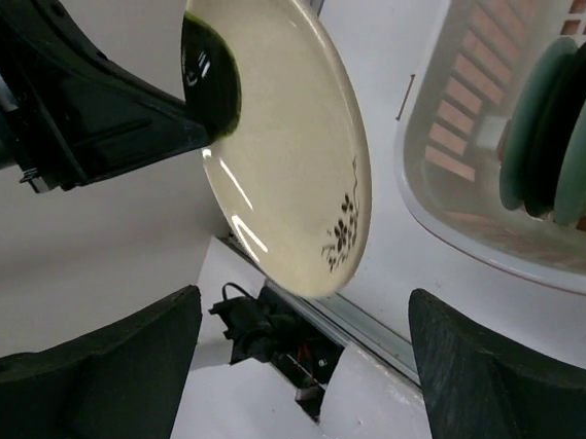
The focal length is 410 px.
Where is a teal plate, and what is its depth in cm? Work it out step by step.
Location: (551, 66)
Edges: (502, 202), (560, 37)
Apparent size = √((560 − 502)² + (202 − 37)²) = 175 px
True size ≈ 13.5 cm
Distance from the camera = focal length × true size ÷ apparent size = 410 × 13.5 ÷ 175 = 31.6 cm
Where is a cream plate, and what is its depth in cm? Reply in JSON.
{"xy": [287, 174], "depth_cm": 20.2}
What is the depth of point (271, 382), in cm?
69.8
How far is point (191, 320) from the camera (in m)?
0.14
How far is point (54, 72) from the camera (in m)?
0.21
